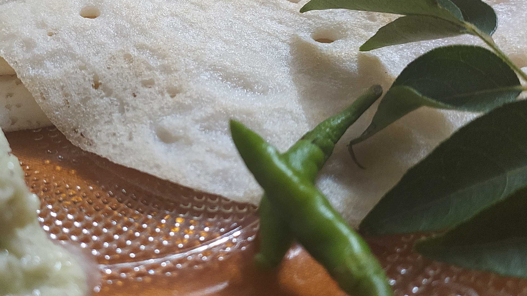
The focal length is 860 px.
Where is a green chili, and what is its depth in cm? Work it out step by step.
Position in the image: (307, 171)
Endpoints: (255, 261), (376, 85)
Size in the image = √((376 − 255)² + (261 − 85)²) = 214 px
True size ≈ 4.5 cm
Depth = focal length × true size / size in the image = 860 × 4.5 / 214 = 18.1 cm
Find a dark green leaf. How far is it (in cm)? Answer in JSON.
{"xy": [485, 165], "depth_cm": 16.5}
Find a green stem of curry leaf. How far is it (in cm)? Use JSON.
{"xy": [507, 61], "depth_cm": 17.7}
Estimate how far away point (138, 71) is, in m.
0.214
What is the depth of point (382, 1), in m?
0.194
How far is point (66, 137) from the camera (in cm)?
20.9
